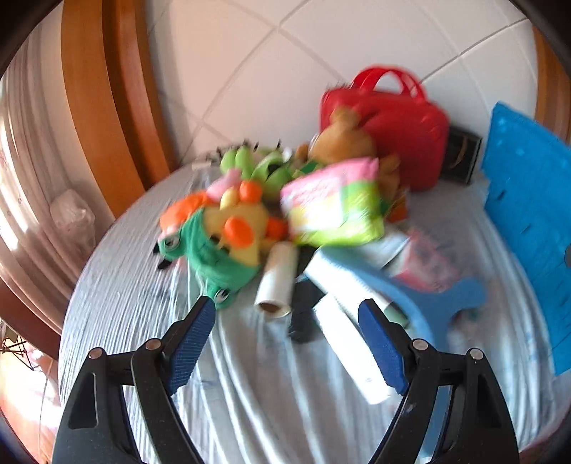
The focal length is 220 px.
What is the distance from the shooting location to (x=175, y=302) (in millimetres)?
307

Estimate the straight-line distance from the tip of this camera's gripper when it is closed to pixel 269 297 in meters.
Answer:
0.143

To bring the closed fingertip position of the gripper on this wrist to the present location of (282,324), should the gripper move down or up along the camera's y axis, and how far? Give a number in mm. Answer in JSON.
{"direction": "down", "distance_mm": 85}

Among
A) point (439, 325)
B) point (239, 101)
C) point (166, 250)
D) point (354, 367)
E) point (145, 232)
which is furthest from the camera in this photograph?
point (239, 101)

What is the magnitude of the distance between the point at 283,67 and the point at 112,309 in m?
0.813

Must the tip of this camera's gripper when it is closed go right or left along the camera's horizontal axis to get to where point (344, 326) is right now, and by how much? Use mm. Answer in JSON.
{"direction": "right", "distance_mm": 76}

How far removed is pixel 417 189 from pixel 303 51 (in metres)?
0.554

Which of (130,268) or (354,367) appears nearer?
(354,367)

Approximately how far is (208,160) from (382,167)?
542 millimetres

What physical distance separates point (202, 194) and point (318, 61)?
0.583 m

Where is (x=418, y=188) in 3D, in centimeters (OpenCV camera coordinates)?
(33.5, -11.4, 44.7)

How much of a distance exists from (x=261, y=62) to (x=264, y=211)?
57.8cm

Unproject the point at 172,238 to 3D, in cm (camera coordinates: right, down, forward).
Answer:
(-15.1, 0.5, 27.4)

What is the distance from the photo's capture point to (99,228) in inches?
32.06

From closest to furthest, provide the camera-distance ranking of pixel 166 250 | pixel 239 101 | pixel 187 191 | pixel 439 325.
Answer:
pixel 439 325, pixel 166 250, pixel 187 191, pixel 239 101

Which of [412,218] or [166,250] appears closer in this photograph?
[166,250]

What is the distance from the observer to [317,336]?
0.844 feet

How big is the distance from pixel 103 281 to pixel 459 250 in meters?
0.737

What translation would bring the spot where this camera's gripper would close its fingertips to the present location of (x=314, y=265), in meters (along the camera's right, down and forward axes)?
(0.043, 0.005, 0.147)

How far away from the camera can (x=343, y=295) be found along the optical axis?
247 millimetres

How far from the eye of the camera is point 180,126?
72.7 centimetres

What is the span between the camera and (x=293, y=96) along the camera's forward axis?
63.8 cm

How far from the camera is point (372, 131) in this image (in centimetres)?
36.5

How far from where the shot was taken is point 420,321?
178 mm

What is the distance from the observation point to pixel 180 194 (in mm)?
539

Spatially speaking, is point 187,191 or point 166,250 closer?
point 166,250

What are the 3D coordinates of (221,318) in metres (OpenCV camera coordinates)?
(-0.086, 0.119, 0.283)
